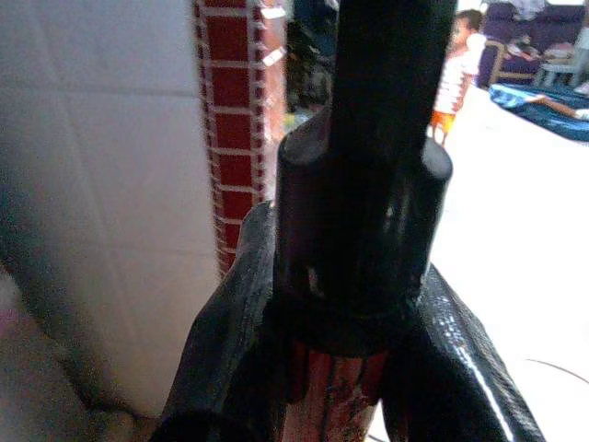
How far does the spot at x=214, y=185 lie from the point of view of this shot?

48.7 cm

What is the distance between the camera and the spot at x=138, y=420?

85.2 cm

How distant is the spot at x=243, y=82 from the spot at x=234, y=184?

12.8 cm

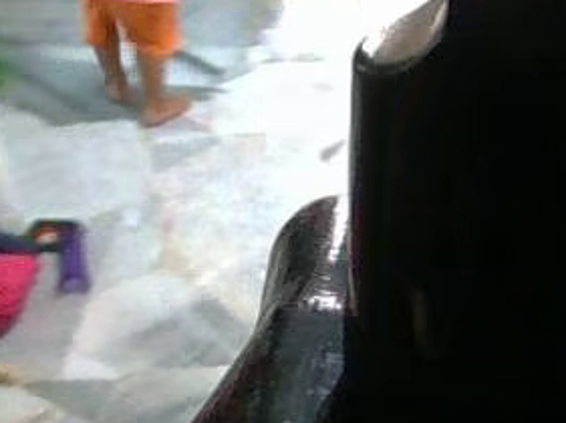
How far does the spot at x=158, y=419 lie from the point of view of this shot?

107.1 cm

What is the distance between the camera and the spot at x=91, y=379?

113.0 cm

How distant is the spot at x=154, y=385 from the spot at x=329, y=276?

108.4 cm

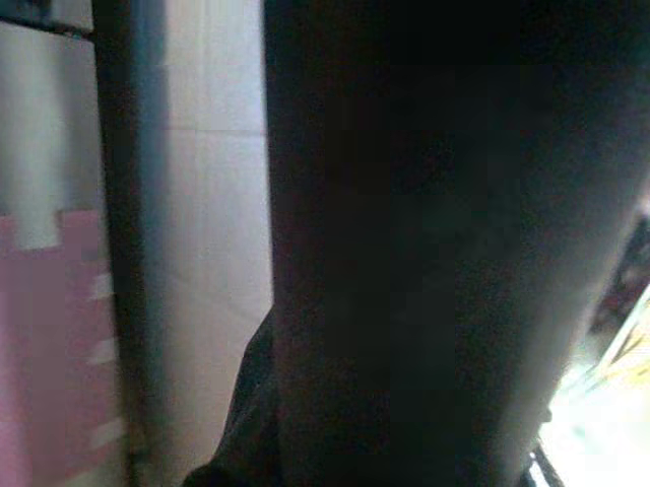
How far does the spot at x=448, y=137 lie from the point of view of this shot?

4.9 cm

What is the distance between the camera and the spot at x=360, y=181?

5.0 cm

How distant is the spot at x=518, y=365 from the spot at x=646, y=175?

2.9 cm

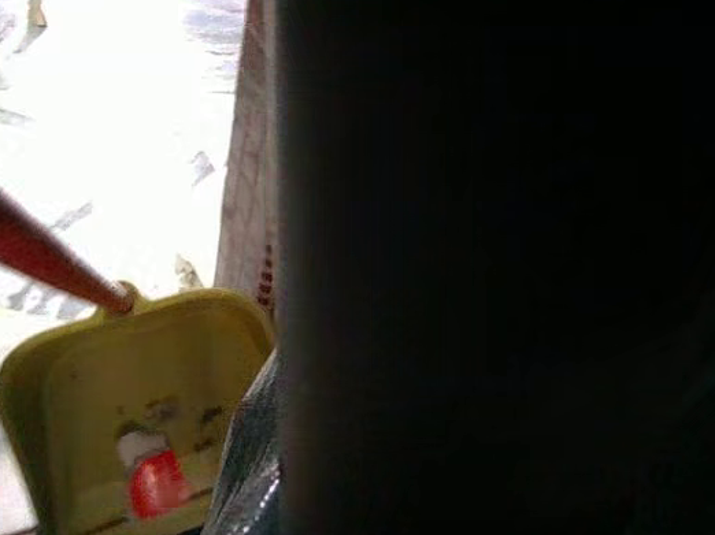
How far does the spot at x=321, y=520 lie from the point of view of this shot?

6.2 cm

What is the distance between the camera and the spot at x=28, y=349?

49.5 cm

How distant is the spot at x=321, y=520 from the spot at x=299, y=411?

1.3 cm

